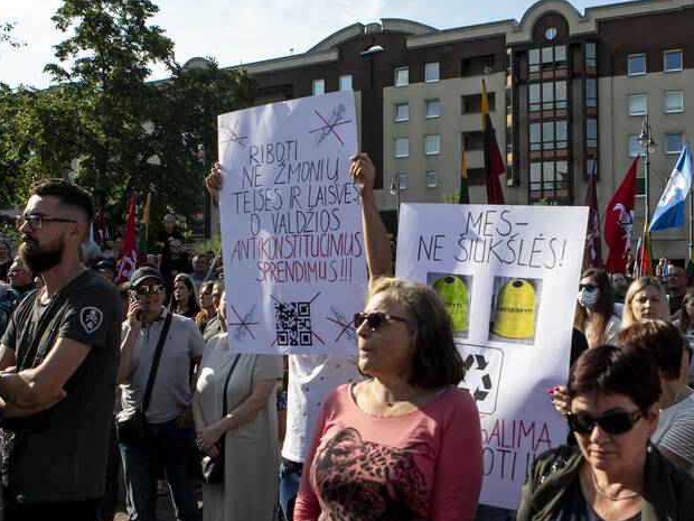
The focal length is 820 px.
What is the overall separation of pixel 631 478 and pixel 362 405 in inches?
42.1

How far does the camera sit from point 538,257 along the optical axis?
11.5 feet

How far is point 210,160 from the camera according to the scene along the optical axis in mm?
41487

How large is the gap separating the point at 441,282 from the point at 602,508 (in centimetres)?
167

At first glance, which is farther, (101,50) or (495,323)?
(101,50)

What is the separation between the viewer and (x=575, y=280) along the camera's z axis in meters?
3.38

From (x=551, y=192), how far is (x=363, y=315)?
51.3 meters

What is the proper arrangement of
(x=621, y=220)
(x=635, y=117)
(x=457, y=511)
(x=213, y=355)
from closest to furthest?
(x=457, y=511)
(x=213, y=355)
(x=621, y=220)
(x=635, y=117)

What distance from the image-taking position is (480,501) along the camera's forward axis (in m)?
3.45

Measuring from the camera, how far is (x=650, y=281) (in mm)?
4509

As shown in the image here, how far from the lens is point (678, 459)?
3094 mm

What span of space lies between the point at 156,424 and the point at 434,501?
3277 mm

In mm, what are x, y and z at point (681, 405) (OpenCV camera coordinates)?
(1377, 597, 3247)

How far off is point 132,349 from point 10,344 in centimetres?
184

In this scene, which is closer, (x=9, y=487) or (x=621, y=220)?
(x=9, y=487)

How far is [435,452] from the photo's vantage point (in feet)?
8.91

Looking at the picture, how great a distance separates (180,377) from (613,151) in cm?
5009

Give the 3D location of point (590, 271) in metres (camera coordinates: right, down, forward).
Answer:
(1.67, 0.08, 5.47)

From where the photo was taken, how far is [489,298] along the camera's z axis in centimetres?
360

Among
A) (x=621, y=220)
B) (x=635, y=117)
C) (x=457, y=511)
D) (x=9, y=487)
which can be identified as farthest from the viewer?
(x=635, y=117)

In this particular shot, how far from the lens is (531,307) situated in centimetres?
348

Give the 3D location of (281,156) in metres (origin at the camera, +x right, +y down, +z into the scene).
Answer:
(-0.35, -0.57, 4.53)

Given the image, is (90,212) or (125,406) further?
(125,406)
